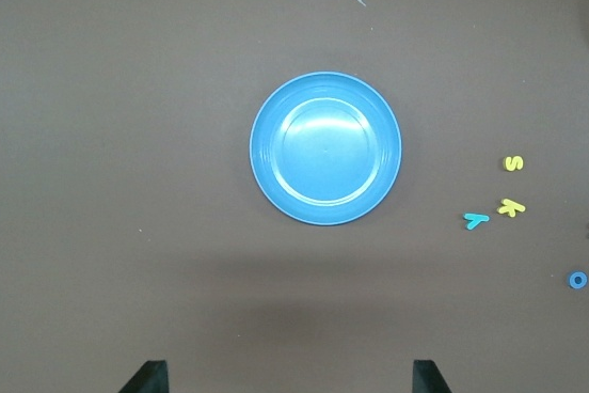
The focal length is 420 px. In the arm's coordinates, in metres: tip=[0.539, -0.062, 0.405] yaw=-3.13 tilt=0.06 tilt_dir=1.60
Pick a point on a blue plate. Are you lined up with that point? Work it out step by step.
Blue plate: pixel (325, 136)
Going straight down, the gripper lands at: (310, 217)
Gap right in the picture ≈ 0.023 m
Gap up in the picture ≈ 0.107 m
Picture right, in the arm's axes = (cos(yaw), sin(yaw)) = (cos(-3.13), sin(-3.13)) = (-1.000, -0.012)
Picture up, in the arm's axes = (-sin(yaw), cos(yaw)) = (0.012, -1.000)
Move = gap right × picture right + gap up × picture up = 0.023 × (-1.000, -0.012) + 0.107 × (0.012, -1.000) = (-0.022, -0.107) m
New position = tip + move = (0.539, -0.062) + (-0.022, -0.107) = (0.517, -0.169) m
Distance to move = √((-0.022)² + (-0.107)²) = 0.109 m
Lined up (within 0.02 m)? 0.109 ≥ 0.02, so no
